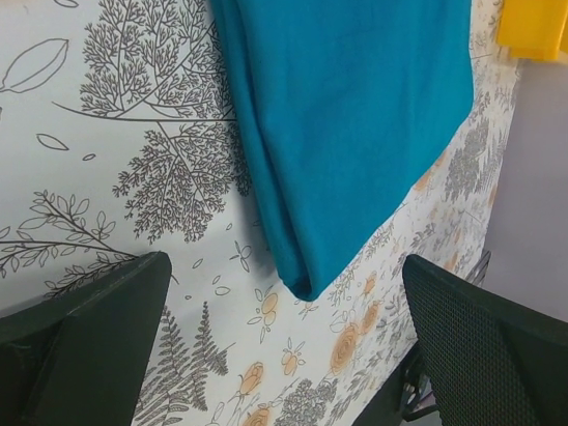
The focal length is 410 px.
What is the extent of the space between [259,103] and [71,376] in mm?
108

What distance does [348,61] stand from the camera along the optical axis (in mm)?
178

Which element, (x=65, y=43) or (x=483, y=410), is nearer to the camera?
(x=483, y=410)

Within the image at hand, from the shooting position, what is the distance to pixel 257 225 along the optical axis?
0.193m

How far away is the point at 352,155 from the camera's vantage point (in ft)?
0.618

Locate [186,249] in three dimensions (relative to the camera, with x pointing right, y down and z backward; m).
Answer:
(-0.039, 0.014, -0.162)

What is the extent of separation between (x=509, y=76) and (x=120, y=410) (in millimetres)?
602

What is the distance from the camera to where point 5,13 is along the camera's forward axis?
9.7 cm

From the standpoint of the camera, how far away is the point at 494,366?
0.271 feet

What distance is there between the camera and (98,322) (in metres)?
0.097

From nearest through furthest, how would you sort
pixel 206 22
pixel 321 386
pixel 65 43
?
pixel 65 43 < pixel 206 22 < pixel 321 386

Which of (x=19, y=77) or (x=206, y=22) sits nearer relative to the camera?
(x=19, y=77)

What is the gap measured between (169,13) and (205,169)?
2.19 inches

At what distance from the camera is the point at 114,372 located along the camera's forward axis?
106mm

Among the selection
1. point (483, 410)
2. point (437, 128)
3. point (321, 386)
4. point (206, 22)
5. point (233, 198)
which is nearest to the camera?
point (483, 410)

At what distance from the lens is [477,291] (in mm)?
103

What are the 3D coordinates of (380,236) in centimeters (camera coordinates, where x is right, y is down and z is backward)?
(7.7, 1.9, -32.1)

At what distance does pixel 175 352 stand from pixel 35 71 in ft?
0.389

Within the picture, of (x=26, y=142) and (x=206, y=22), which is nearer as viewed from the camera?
(x=26, y=142)

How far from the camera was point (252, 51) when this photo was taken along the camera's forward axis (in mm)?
142

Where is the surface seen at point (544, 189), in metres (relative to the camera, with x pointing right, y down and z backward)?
(0.431, -0.039, -0.662)

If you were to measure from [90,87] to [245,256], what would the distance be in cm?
10.2
